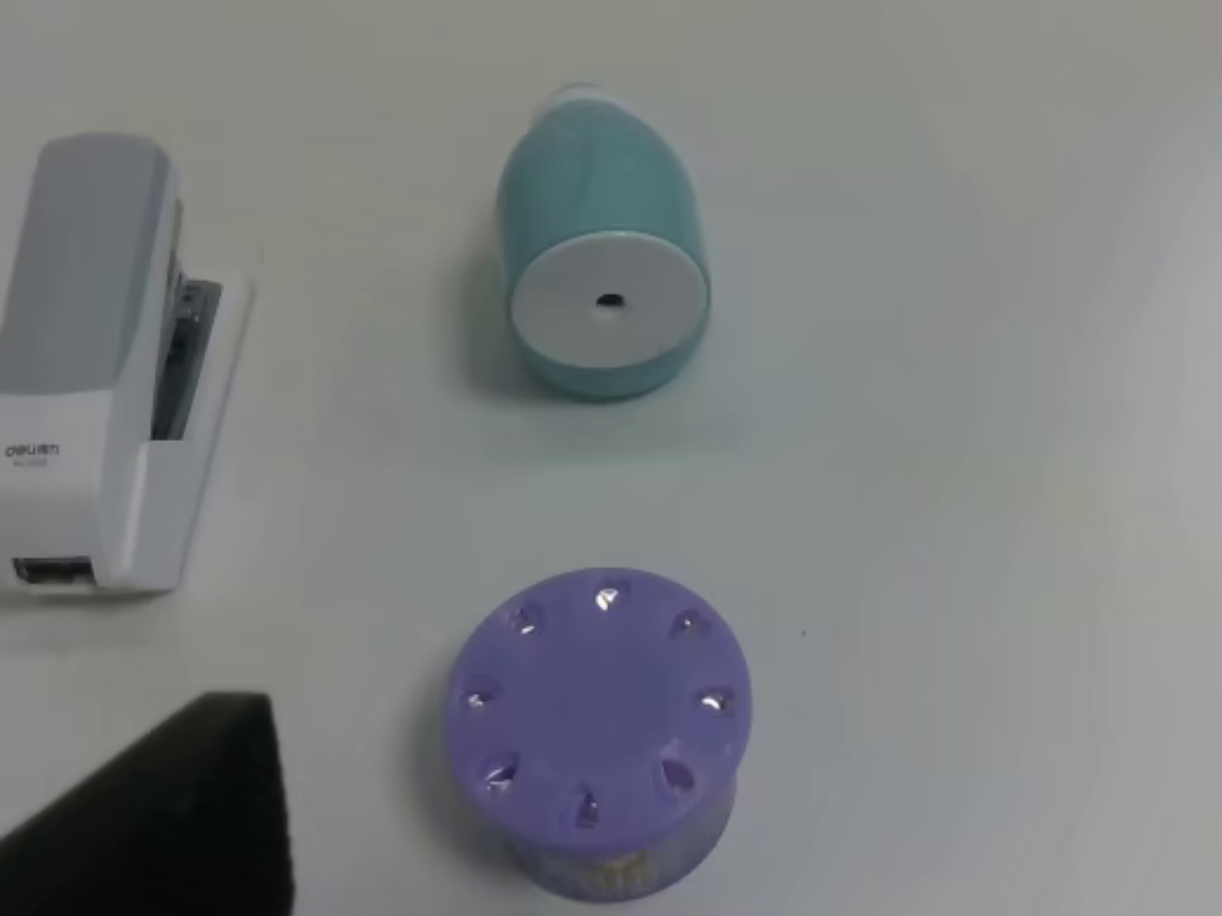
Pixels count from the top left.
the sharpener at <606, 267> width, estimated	5.9 cm.
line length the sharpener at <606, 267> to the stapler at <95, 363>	14.6 cm.
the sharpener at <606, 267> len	10.0 cm.
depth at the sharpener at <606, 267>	41.5 cm.
